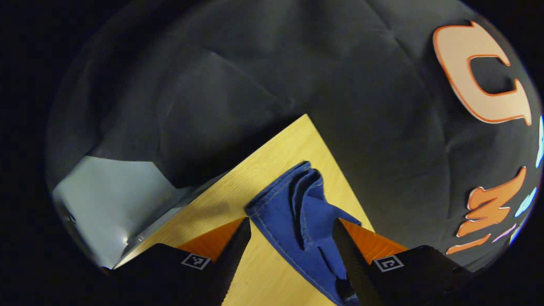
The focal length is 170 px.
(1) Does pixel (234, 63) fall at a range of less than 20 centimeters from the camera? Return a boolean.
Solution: False
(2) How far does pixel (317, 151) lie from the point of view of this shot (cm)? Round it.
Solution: 47 centimeters
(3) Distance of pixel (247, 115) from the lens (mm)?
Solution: 527 millimeters
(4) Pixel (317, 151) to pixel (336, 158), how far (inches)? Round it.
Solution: 4 inches
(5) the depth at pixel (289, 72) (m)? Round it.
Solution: 0.40 meters
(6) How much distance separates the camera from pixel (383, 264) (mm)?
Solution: 56 millimeters
